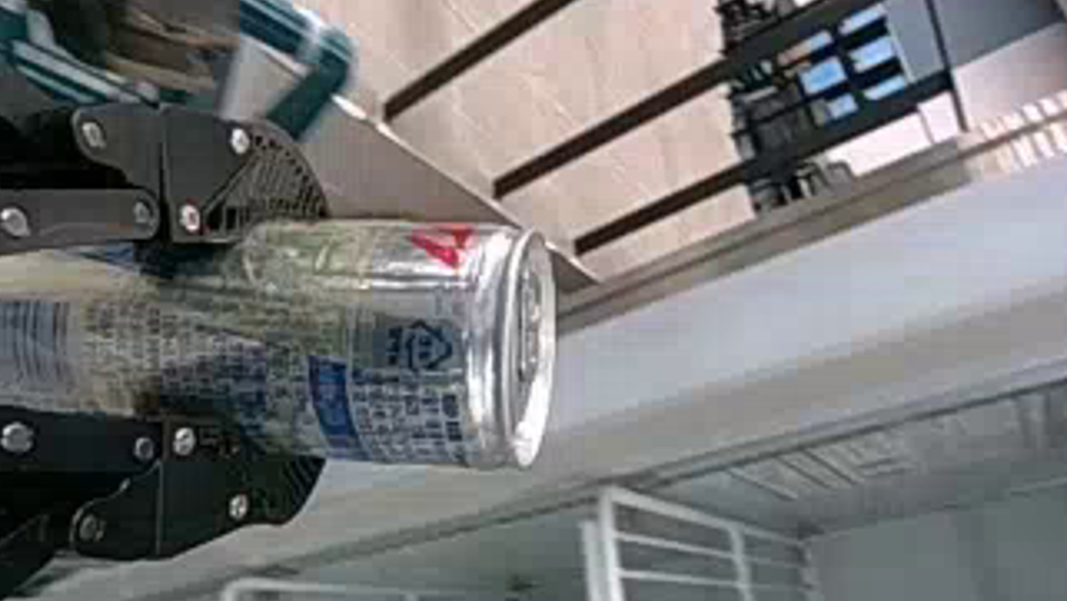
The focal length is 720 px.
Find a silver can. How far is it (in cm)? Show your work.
Pixel: (357, 333)
Edge pixels: (250, 435), (258, 226)
Size in the image = sqrt((258 - 250)^2 + (435 - 226)^2) = 209 px
Actual size: about 4.2 cm
Distance = focal length * actual size / size in the image = 720 * 4.2 / 209 = 14.5 cm
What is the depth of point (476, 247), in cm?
14.2
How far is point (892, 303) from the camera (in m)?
0.226
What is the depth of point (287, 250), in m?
0.143
